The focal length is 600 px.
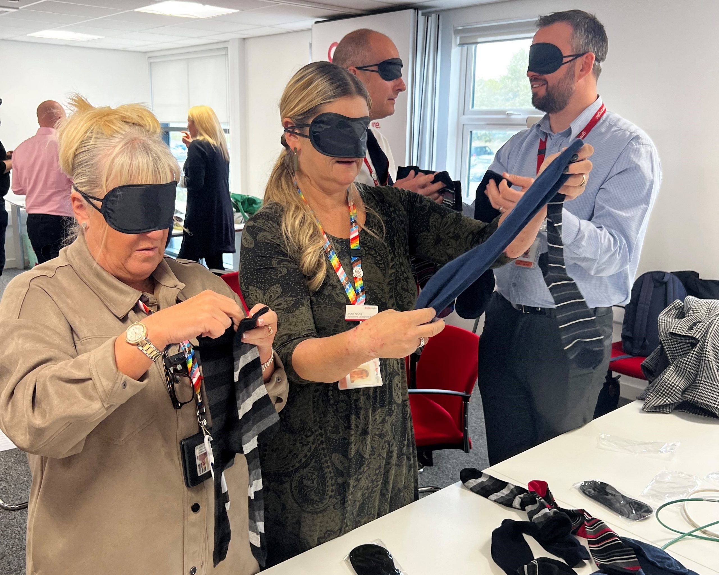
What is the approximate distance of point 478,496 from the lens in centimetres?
161

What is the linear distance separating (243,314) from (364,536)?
626mm

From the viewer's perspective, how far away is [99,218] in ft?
4.20

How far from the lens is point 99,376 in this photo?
106 centimetres

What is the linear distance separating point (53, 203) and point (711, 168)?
5356 mm

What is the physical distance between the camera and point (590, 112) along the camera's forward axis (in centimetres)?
212

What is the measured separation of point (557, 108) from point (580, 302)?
721 mm

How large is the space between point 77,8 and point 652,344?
6.45 meters

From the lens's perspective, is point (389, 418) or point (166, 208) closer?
point (166, 208)

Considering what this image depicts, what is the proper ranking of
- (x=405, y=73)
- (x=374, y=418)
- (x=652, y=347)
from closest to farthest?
1. (x=374, y=418)
2. (x=652, y=347)
3. (x=405, y=73)

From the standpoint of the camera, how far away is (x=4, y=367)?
112 centimetres

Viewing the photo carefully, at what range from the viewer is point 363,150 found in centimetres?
160

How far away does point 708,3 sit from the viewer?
12.7 ft

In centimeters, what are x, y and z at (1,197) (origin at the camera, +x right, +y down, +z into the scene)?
(-331, -83, 555)

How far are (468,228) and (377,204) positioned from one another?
0.88 feet

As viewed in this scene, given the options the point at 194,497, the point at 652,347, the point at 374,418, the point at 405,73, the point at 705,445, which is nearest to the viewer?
the point at 194,497

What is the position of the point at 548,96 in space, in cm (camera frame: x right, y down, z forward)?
(69, -70, 220)

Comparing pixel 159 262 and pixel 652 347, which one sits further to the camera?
pixel 652 347

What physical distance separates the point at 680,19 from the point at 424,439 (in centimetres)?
337

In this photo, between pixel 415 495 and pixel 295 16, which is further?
pixel 295 16

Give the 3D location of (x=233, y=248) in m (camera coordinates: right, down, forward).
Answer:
(-1.16, -0.36, 5.56)

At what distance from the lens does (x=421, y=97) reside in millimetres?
5652

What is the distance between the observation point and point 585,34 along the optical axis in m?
2.17
